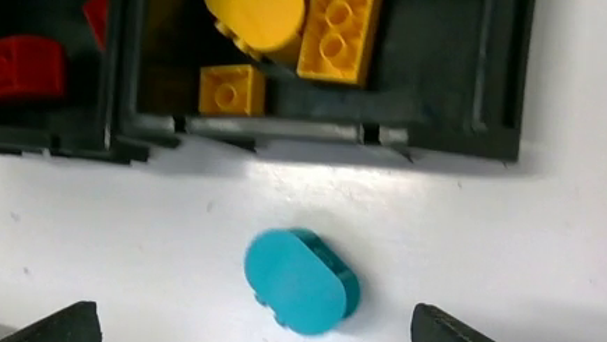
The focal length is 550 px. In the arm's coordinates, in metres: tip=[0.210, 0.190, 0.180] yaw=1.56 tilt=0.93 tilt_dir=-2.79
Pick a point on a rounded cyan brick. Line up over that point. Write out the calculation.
Rounded cyan brick: at (302, 282)
Spot straight below the gripper: (393, 276)
Gap right in the image ~ -0.039 m
Gap up in the image ~ -0.002 m
Image right, in the arm's axes = (cos(yaw), sin(yaw)) = (cos(1.56), sin(1.56)) = (0.011, 1.000)
Image up, in the arm's axes = (-sin(yaw), cos(yaw)) = (-1.000, 0.011)
Move = gap right * image right + gap up * image up = -0.039 * (0.011, 1.000) + (-0.002) * (-1.000, 0.011) = (0.002, -0.039) m
Target = tip + move = (0.210, 0.190) + (0.002, -0.039) = (0.212, 0.151) m
Length of the move = sqrt(0.002**2 + (-0.039)**2) = 0.039 m
Already lined up (within 0.02 m)? 0.039 >= 0.02, so no
